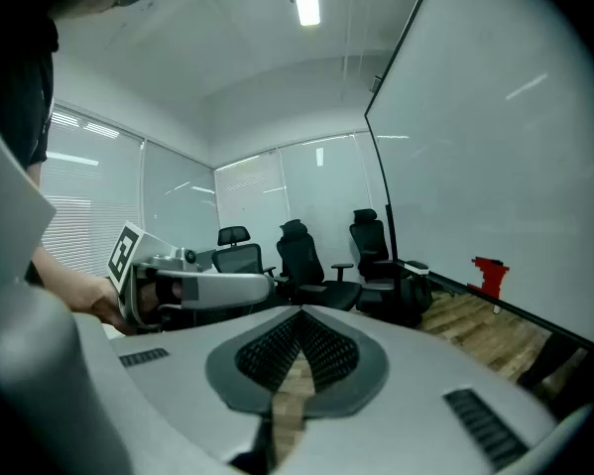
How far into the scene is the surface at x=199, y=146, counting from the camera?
Approx. 61.0 in
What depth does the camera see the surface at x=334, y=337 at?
Approx. 2.8 in
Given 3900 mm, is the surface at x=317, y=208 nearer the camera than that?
Yes
